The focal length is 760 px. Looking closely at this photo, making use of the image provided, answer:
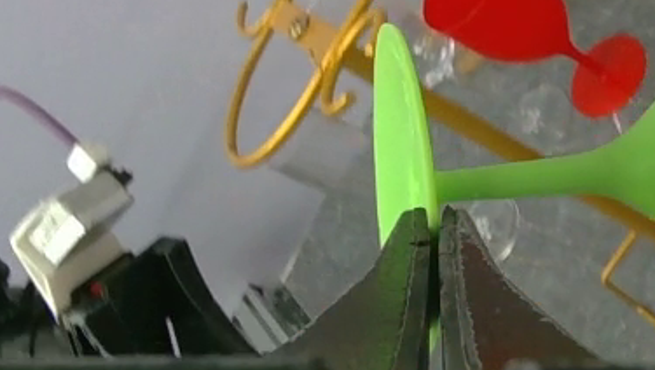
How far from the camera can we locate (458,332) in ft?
0.287

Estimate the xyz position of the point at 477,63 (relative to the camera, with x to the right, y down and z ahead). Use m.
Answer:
(0.154, -0.124, 0.750)

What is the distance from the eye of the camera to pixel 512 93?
68.7 cm

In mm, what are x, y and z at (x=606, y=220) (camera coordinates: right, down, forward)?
(208, 27, 539)

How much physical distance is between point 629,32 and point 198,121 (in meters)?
0.503

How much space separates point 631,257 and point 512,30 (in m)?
0.181

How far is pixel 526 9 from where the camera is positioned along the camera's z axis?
500 mm

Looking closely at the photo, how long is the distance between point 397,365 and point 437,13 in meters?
0.492

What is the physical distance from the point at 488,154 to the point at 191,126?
0.370 metres

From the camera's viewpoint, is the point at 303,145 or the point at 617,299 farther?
the point at 303,145

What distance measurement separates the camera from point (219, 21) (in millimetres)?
871

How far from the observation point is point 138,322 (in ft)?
1.508

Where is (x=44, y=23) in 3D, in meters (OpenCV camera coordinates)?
(-0.281, -0.165, 0.805)

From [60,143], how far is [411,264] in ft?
2.606

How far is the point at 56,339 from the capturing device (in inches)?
17.88

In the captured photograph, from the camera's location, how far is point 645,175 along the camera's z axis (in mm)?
166

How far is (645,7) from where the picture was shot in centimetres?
58.1

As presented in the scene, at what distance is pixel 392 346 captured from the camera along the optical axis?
81 millimetres

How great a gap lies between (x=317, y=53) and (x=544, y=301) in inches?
14.97
